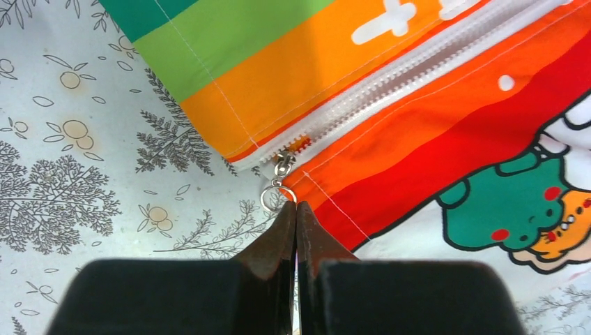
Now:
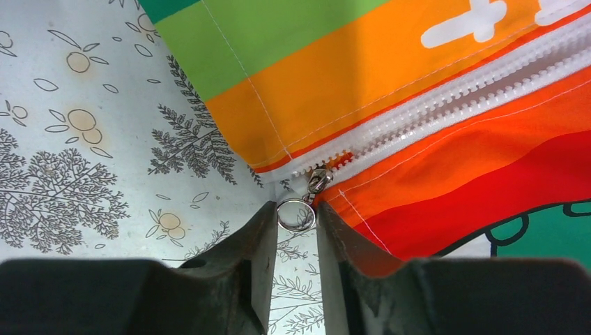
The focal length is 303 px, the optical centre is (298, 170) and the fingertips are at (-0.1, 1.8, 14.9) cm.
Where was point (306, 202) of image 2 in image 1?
[278, 187]
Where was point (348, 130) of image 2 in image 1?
[302, 118]
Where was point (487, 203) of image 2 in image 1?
[431, 171]
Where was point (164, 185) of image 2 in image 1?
[150, 181]
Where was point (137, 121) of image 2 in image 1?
[123, 126]
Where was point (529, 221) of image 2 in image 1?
[470, 184]
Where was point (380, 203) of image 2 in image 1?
[340, 180]
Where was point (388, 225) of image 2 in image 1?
[350, 200]
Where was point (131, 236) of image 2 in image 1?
[124, 231]
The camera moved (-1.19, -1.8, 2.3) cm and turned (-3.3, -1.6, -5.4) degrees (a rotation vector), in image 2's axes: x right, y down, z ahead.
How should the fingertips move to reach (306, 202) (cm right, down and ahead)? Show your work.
In image 1: (278, 187)
Lens distortion: small
Corrected for the turn = (278, 187) rotated by (3.3, 1.6, 5.4) degrees = (286, 168)
Disparity in y = 168 - 202 = -34 px
Pixels from centre = 168 - 170 = -2 px
Depth = (focal length · move down - pixels from centre · move ahead) / disparity = (303 · (-1.8) - (-2) · 2.3) / (-34) = (-545.4 - (-4.6)) / (-34) = -540.8 / (-34) = 15.9 cm
Right of the camera = (x - centre x) · depth / focal length = (306 - 298) · 15.9 / 303 = 0.4 cm
Down from the camera = (y - centre y) · depth / focal length = (202 - 170) · 15.9 / 303 = 1.7 cm
Offset = (right, down, depth) - fingertips = (0.4, 1.7, 15.9) - (-0.1, 1.8, 14.9) = (0.5, -0.1, 1.0) cm
Between the fingers? maybe
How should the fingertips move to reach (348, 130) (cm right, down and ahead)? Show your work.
In image 1: (302, 118)
Lens distortion: small
Corrected for the turn = (302, 118) rotated by (3.3, 1.6, 5.4) degrees = (316, 101)
Disparity in x = 316 - 348 = -32 px
Pixels from centre = 316 - 298 = 18 px
Depth = (focal length · move right - pixels from centre · move ahead) / disparity = (303 · (-1.19) - 18 · 2.3) / (-32) = (-360.57 - 41.4) / (-32) = -401.97 / (-32) = 12.6 cm
Right of the camera = (x - centre x) · depth / focal length = (348 - 298) · 12.6 / 303 = 2.1 cm
Down from the camera = (y - centre y) · depth / focal length = (130 - 170) · 12.6 / 303 = -1.7 cm
Offset = (right, down, depth) - fingertips = (2.1, -1.7, 12.6) - (-0.1, 1.8, 14.9) = (2.2, -3.5, -2.3) cm
Between the fingers? no
